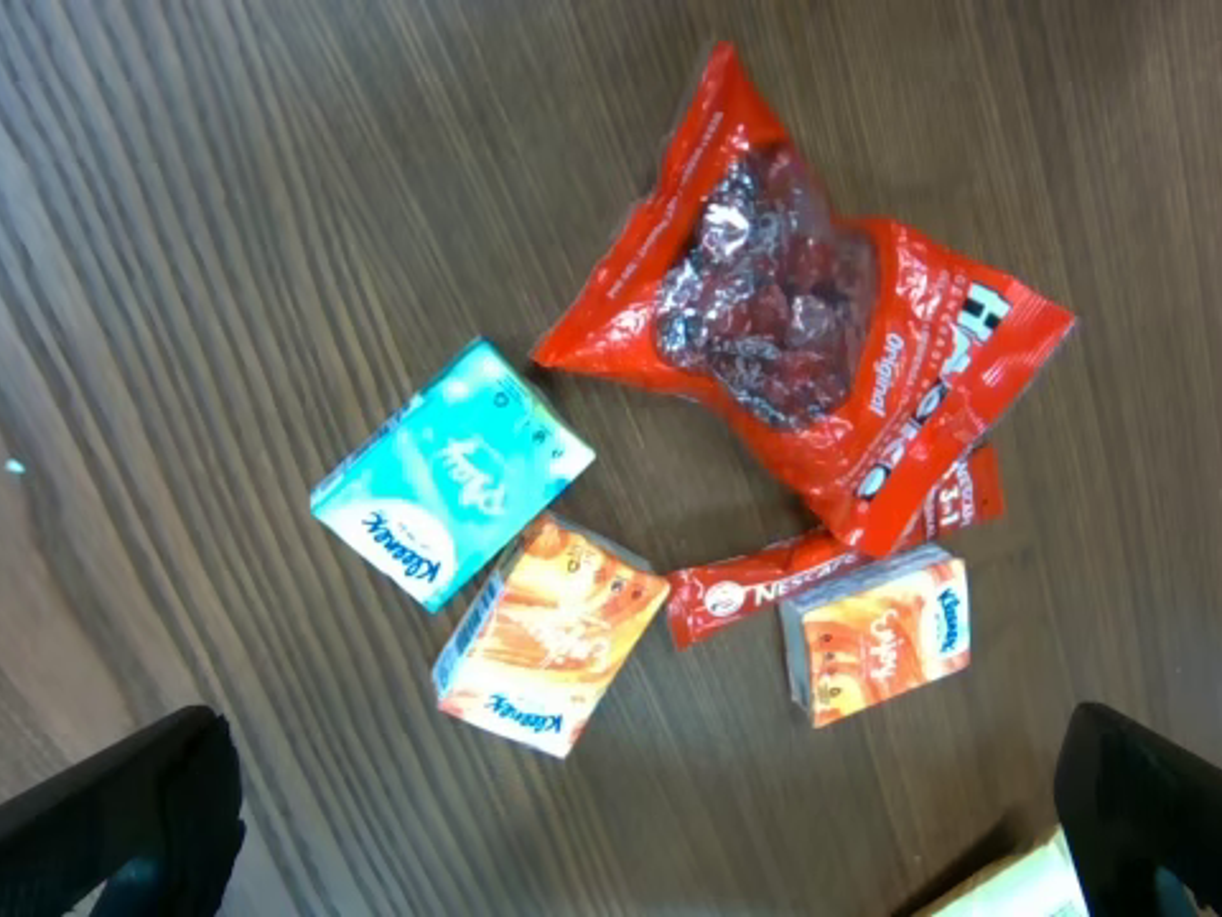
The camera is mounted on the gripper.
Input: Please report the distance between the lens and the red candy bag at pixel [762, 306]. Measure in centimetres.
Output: 26.2 cm
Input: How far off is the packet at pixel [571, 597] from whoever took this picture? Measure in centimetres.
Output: 27.6 cm
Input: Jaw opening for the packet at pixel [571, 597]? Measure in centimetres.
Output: 5.4 cm
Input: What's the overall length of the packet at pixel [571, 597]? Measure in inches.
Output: 3.0 in
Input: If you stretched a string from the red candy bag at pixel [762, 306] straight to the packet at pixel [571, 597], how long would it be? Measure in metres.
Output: 0.113 m
